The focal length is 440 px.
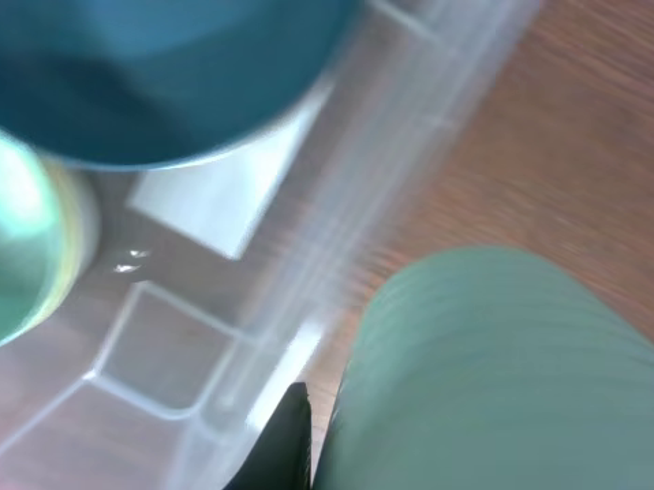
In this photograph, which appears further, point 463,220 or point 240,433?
point 240,433

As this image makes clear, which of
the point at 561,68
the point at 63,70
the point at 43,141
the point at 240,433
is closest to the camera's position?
the point at 43,141

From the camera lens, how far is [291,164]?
260 millimetres

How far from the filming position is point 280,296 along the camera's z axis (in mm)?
277

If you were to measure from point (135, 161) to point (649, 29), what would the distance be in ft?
0.945

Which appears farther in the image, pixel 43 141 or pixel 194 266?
pixel 194 266

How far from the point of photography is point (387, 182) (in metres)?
0.266

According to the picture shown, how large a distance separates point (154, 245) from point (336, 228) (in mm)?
111

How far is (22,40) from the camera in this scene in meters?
0.199

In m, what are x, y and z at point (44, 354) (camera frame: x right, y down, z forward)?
(-0.182, 0.070, 0.279)

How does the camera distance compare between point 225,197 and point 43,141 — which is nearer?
point 43,141

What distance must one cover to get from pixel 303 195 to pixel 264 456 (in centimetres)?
21.0

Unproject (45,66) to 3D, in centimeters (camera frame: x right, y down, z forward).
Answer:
(-13.1, -8.4, 20.2)

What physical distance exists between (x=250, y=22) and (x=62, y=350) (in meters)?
0.230

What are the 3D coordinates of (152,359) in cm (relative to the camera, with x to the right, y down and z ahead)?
(-11.3, 7.4, 28.2)

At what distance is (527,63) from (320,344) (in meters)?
0.209

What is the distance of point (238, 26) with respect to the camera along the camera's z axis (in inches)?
8.47

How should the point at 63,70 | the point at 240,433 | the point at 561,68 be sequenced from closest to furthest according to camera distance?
1. the point at 63,70
2. the point at 561,68
3. the point at 240,433

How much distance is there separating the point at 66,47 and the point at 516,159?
0.818 ft

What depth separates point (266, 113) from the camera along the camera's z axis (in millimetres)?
184

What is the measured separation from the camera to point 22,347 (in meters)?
0.278

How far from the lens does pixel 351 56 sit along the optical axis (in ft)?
0.827

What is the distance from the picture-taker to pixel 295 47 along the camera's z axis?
0.201 metres
